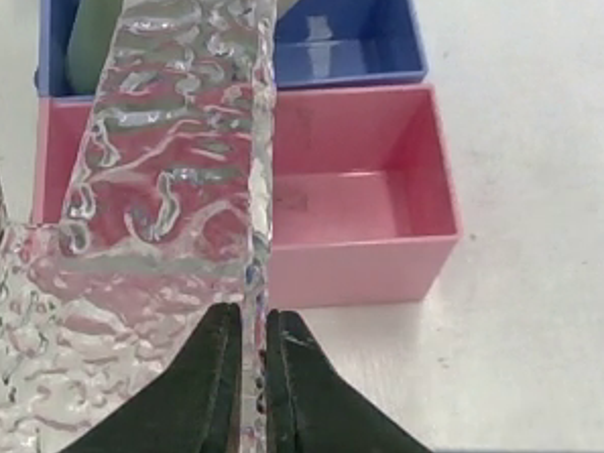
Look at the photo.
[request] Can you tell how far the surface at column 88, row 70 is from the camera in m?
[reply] approximately 0.346 metres
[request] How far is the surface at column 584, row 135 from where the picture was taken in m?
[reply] approximately 0.427 metres
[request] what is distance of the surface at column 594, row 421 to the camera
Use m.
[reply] approximately 0.360 metres
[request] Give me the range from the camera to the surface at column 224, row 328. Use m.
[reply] approximately 0.131 metres
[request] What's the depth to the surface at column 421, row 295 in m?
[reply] approximately 0.372 metres
